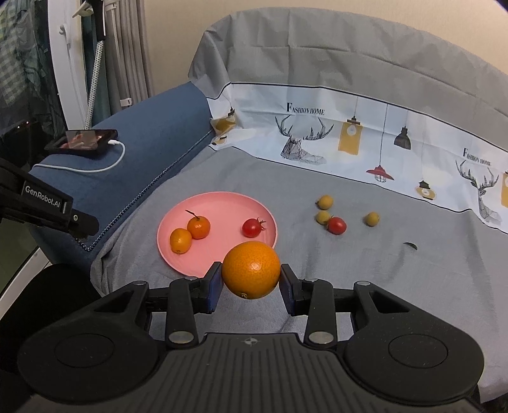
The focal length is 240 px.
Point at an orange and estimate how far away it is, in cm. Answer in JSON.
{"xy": [251, 269], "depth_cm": 12.2}
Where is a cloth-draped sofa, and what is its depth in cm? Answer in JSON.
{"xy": [349, 57], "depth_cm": 52.6}
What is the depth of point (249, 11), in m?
0.551
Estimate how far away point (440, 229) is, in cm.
40.5
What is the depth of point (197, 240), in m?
0.390
